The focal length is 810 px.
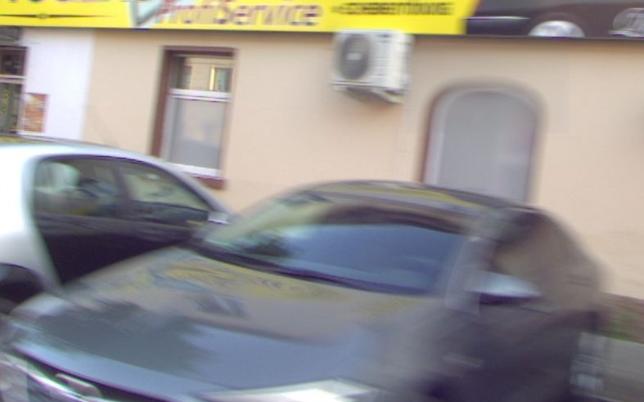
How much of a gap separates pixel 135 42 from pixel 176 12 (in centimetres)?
100

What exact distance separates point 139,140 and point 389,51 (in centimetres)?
454

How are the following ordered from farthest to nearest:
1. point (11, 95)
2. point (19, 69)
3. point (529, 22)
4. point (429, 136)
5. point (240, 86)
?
point (11, 95)
point (19, 69)
point (240, 86)
point (429, 136)
point (529, 22)

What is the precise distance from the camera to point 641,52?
26.8ft

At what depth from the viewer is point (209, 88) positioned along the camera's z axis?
1173 centimetres

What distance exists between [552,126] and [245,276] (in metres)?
5.75

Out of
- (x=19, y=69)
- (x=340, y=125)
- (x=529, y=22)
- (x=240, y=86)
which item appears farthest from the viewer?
(x=19, y=69)

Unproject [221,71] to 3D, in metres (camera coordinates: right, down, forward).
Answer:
(-1.44, -1.80, 11.68)

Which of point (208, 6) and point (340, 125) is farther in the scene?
point (208, 6)

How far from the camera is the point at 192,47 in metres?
11.6

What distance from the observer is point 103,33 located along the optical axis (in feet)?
41.5

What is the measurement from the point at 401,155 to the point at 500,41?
5.72 feet

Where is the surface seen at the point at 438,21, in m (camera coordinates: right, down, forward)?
(1.35, -2.00, 9.25)

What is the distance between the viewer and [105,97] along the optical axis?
12.6 metres

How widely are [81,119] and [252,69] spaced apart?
3.38m

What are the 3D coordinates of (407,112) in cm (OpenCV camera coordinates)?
(103, -102, 964)

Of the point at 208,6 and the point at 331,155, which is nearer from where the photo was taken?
the point at 331,155

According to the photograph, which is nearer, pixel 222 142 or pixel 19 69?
pixel 222 142

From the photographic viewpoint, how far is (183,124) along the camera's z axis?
473 inches

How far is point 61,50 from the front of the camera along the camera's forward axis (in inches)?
518

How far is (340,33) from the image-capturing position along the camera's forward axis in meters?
9.65

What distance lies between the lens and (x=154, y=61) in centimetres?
1206

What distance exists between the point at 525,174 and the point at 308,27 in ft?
10.9
